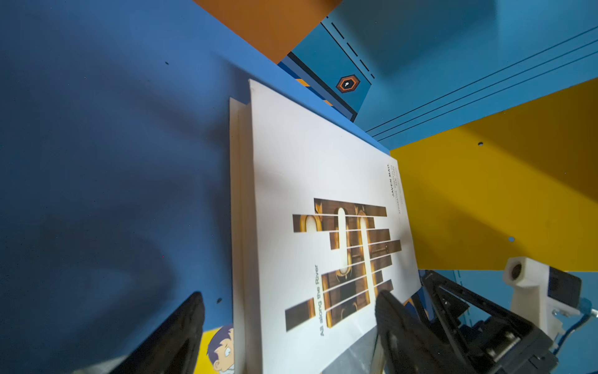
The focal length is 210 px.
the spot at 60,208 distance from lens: 84 millimetres
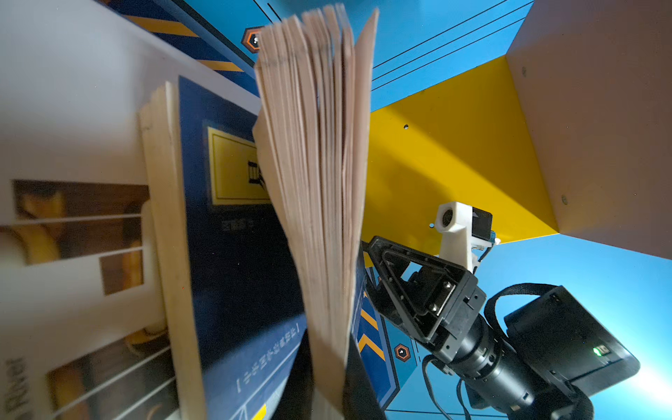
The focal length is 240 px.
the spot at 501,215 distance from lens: 278 millimetres
